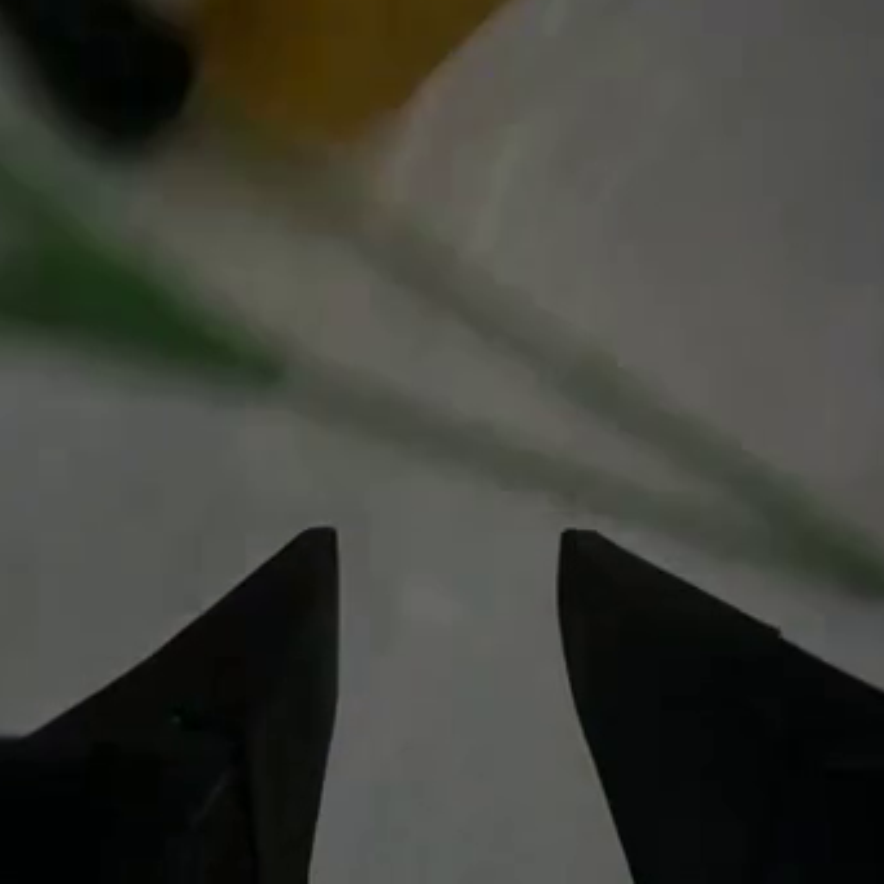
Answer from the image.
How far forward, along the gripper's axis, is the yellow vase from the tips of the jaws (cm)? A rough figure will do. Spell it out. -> Seven centimetres.
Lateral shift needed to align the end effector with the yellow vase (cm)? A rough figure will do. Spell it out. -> Two centimetres to the left.
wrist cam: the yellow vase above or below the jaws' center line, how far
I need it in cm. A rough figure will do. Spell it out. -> Seven centimetres up.
